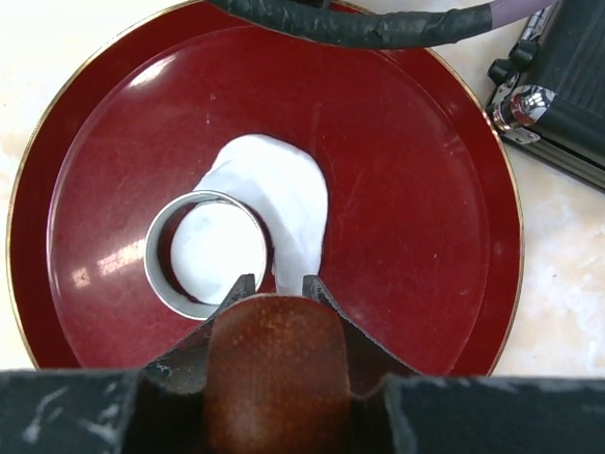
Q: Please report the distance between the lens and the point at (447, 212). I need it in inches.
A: 11.3 in
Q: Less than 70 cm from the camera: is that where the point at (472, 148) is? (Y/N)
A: Y
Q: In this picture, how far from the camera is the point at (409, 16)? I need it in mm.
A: 125 mm
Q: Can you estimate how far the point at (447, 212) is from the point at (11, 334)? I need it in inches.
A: 11.4 in
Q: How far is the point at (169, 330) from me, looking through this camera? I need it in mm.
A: 283 mm
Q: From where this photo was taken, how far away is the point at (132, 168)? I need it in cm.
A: 28.2 cm
